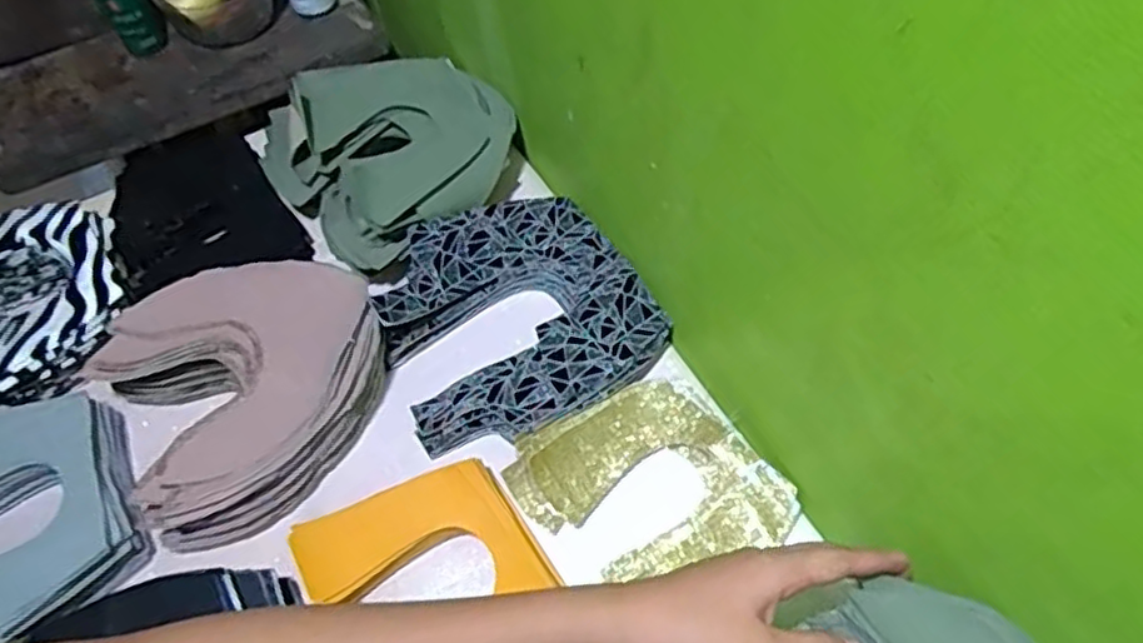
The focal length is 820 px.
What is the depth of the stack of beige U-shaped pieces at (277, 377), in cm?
57.4
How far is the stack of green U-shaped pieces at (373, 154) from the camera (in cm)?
66.9
